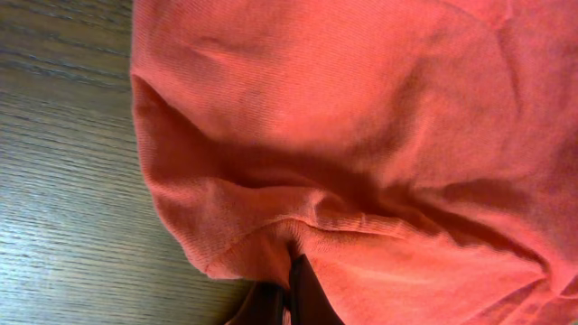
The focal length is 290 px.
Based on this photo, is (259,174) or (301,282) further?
(259,174)

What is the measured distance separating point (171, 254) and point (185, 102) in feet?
0.209

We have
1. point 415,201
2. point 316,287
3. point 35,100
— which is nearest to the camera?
point 316,287

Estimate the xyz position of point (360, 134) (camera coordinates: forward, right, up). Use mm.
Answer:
(120, 29, 12)

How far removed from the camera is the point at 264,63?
105mm

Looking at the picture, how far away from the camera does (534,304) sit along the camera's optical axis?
156 millimetres

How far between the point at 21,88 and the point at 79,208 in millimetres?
46

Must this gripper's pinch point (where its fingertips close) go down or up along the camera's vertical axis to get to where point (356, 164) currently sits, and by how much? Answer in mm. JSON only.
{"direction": "up", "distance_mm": 33}

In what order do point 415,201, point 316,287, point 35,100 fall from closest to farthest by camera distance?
point 316,287
point 35,100
point 415,201

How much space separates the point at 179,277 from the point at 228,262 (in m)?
0.040

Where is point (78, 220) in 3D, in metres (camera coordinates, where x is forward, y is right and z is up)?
(0.113, -0.083, -0.022)

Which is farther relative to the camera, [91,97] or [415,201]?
[415,201]

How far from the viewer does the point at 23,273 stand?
115mm

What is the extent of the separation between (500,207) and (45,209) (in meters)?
0.193

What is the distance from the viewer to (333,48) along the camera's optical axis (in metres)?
0.108

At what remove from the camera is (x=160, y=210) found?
0.105 meters

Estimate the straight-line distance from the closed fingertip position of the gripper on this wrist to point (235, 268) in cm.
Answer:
1.8

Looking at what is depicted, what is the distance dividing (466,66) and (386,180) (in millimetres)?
57

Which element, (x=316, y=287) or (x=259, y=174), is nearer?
(x=316, y=287)

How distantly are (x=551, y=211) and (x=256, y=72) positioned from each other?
0.507 ft

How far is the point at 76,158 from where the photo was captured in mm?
108

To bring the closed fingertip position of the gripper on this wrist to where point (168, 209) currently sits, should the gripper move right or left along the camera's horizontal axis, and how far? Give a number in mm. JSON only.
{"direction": "left", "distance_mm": 42}

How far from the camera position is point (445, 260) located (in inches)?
5.25

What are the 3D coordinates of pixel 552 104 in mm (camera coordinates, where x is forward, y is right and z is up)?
(131, 118, 27)

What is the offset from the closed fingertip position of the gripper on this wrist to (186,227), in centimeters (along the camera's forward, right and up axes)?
(0.7, -3.5, 1.1)

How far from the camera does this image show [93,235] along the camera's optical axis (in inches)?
4.55

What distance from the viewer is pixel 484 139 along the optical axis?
0.129 m
